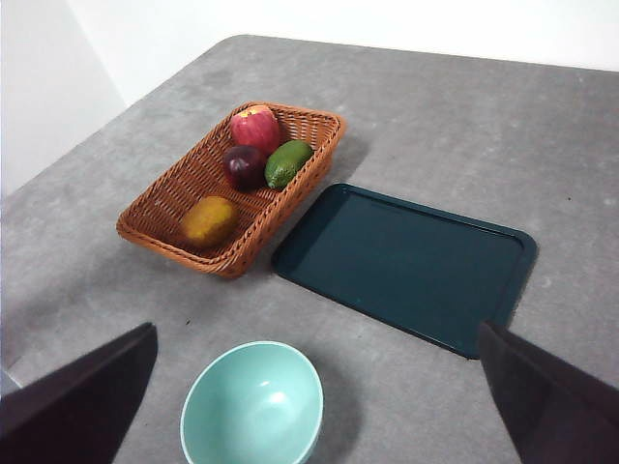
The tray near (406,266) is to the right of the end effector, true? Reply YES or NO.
YES
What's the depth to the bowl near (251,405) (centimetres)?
Its depth is about 40.7 centimetres.
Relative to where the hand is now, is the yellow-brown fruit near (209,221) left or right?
The answer is left.
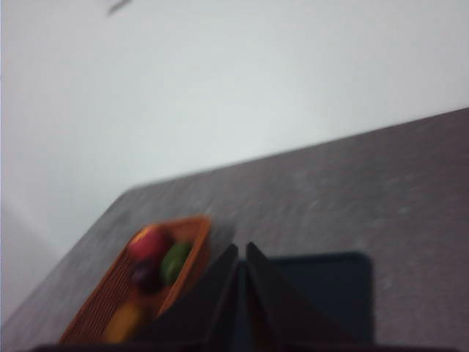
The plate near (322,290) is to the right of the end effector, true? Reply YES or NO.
YES
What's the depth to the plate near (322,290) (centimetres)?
Its depth is about 45.4 centimetres.
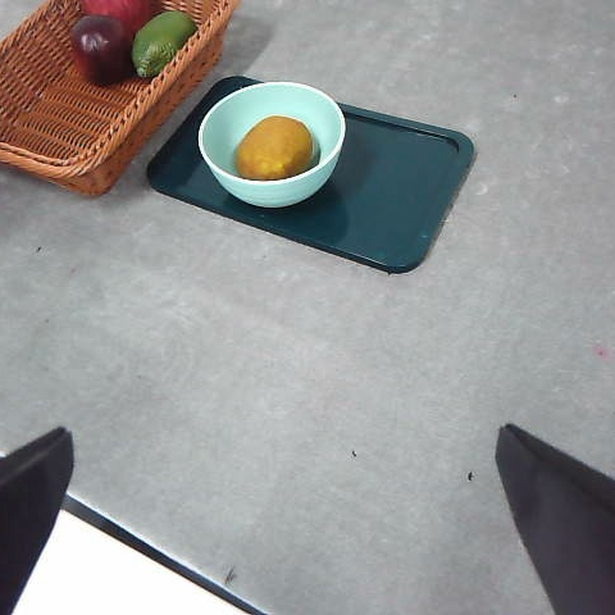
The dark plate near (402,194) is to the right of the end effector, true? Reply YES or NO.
YES
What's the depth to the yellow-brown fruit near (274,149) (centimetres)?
Its depth is about 47.4 centimetres.
